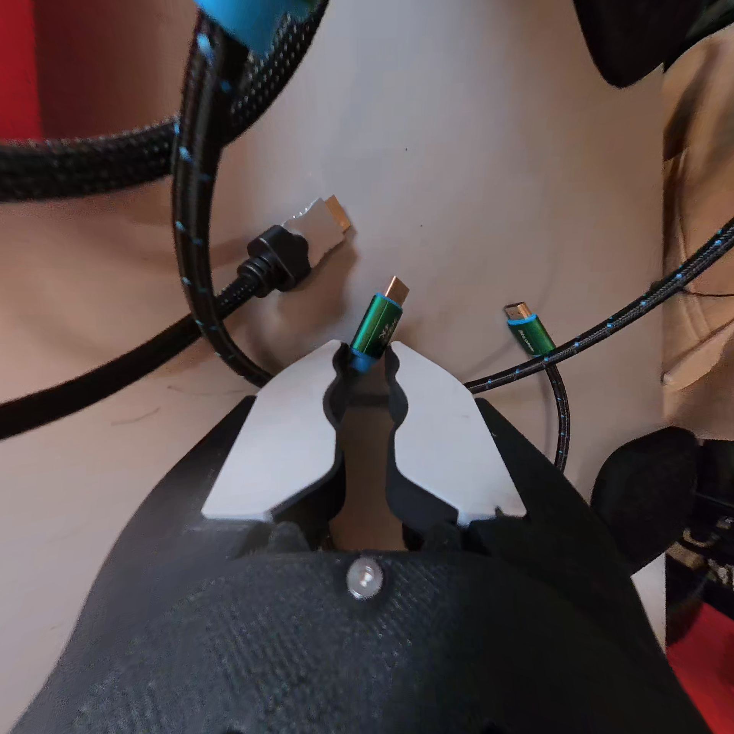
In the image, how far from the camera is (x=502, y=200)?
0.180 metres

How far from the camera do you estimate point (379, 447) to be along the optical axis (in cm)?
16.4

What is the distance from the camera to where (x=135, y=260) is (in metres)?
0.108

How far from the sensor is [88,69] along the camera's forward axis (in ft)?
0.314

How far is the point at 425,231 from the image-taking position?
159 millimetres

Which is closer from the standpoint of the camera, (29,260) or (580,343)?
(29,260)

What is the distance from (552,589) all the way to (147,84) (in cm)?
17.5

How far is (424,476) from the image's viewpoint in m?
0.071

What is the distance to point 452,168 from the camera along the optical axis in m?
0.162

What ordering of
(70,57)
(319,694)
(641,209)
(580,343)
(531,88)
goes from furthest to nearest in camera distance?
(641,209) → (531,88) → (580,343) → (70,57) → (319,694)

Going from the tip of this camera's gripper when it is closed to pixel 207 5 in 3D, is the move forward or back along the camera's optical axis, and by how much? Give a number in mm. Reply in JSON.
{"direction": "back", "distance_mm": 106}

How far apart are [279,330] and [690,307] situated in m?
0.351

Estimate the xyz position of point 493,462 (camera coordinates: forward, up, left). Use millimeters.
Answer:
(74, -23, -30)

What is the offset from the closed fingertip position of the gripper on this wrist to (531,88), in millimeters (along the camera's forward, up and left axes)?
(34, 152, -95)

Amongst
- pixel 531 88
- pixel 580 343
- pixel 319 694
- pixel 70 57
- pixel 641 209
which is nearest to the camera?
pixel 319 694

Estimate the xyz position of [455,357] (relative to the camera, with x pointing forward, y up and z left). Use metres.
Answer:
(0.180, 0.005, -0.052)

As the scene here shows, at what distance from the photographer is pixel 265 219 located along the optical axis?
0.408 feet

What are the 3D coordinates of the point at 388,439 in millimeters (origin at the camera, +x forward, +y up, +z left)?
(169, -40, -12)

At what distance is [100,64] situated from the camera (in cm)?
9.7

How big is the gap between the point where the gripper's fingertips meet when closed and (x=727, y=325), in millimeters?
333

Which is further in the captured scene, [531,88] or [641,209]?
[641,209]

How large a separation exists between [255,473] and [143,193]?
4.12 inches

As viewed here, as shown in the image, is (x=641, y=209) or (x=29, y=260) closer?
(x=29, y=260)

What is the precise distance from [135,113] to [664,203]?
38.3cm

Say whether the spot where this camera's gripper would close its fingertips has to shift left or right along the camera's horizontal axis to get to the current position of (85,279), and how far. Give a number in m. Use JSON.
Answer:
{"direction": "left", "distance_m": 0.093}

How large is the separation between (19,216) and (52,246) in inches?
0.40
